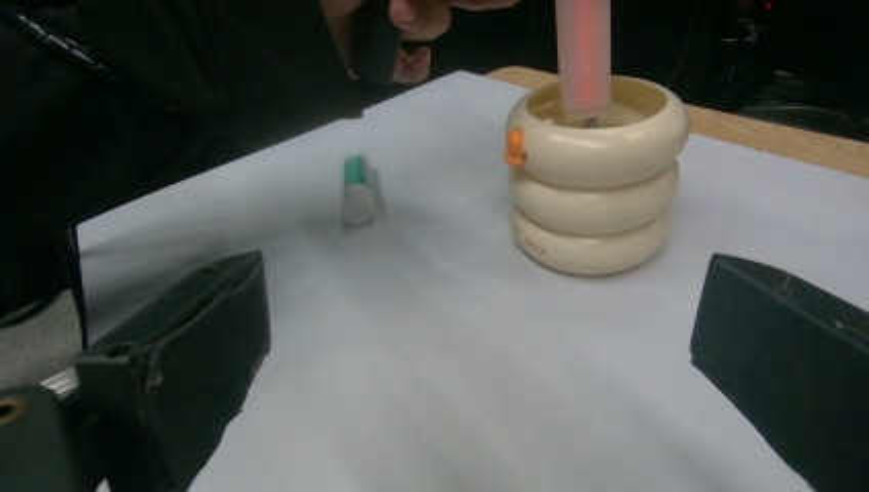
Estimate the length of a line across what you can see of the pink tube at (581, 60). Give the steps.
Actual size ≈ 2.7 cm
Edge pixels: (558, 60), (609, 60)
Size in the image = 609 - 558 = 51 px
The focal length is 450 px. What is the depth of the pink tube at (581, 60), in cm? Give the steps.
Depth = focal length * actual size / size in the image = 450 * 2.7 / 51 = 23.8 cm
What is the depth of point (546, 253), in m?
0.281
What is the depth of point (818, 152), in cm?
38.3
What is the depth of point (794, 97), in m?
1.688
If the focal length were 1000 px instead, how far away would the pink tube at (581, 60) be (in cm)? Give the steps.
Depth = focal length * actual size / size in the image = 1000 * 2.7 / 51 = 52.9 cm
